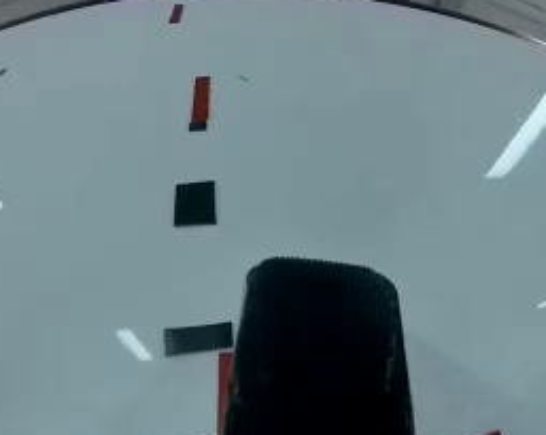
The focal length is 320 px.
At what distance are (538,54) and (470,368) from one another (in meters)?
0.57

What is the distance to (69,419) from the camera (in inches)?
3.83

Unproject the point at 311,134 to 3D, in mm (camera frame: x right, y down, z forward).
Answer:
(23, -52, 203)

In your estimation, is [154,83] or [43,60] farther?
[43,60]

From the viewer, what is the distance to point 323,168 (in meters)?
0.18

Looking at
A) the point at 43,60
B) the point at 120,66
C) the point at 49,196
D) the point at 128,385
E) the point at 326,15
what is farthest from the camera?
the point at 326,15

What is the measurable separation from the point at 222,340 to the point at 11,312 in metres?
0.10

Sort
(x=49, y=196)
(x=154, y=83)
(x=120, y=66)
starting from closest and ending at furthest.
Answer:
(x=49, y=196)
(x=154, y=83)
(x=120, y=66)

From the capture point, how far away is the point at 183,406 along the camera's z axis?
10.3cm

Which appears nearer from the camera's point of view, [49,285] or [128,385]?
[128,385]

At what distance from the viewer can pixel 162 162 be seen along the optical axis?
0.18 meters

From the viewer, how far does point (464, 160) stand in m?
0.20

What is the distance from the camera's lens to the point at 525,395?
10.3 cm

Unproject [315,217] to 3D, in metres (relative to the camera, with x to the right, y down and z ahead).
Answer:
(0.021, 0.000, 0.160)

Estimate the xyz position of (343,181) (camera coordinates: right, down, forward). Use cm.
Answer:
(3.9, -2.1, 17.8)

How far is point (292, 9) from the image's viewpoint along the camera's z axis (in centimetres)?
35.8

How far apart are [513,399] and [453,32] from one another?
1.488 ft

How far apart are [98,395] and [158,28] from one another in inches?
13.23

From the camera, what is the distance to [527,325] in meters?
0.12

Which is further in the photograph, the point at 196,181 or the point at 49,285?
the point at 196,181

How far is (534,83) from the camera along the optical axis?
1.049 ft

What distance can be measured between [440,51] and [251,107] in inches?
9.79

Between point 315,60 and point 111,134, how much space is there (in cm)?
17.4
